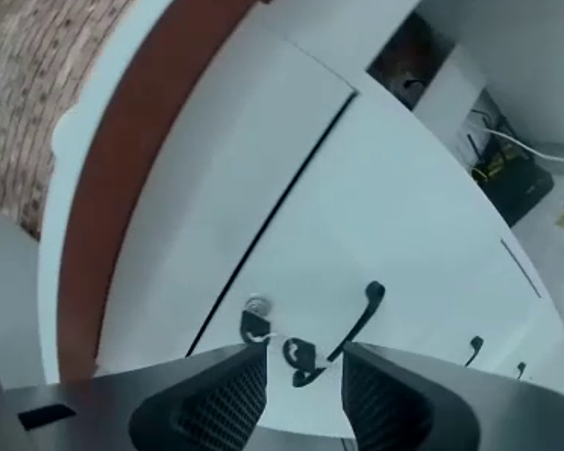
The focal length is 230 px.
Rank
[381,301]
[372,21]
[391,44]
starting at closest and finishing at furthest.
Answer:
1. [372,21]
2. [381,301]
3. [391,44]

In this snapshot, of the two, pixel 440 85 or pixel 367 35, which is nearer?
pixel 367 35

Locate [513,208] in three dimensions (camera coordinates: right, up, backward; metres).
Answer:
(0.653, 0.053, -0.464)

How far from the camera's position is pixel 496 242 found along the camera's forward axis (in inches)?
6.02

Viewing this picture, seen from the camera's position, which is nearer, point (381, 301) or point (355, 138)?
point (355, 138)

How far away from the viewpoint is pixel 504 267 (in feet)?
0.53

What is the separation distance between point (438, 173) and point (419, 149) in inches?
0.94

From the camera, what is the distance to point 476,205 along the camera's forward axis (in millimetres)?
143

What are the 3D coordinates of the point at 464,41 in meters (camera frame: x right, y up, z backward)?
(0.476, 0.505, -0.402)

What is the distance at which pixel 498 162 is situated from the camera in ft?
1.80

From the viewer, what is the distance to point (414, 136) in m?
0.13

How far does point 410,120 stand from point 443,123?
55.9 cm

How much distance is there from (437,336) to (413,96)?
0.72m

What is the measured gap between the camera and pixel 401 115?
127 mm

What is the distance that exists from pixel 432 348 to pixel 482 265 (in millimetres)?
99

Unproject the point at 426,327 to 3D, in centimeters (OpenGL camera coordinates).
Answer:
(13.3, -9.6, -17.7)

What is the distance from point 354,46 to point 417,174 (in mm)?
93

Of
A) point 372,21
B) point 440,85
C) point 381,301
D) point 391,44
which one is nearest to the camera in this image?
point 372,21

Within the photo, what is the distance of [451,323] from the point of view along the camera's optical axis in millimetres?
178

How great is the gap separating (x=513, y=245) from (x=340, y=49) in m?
0.23

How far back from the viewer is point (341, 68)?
118 mm

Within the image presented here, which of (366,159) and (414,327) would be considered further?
(414,327)

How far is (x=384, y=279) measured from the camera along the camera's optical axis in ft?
0.53
